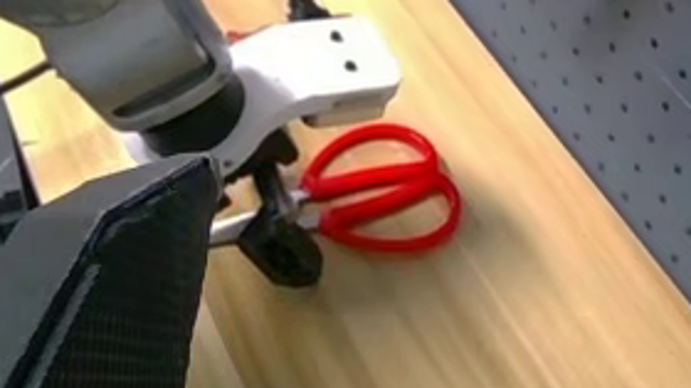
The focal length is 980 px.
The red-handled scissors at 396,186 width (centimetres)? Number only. 9.0
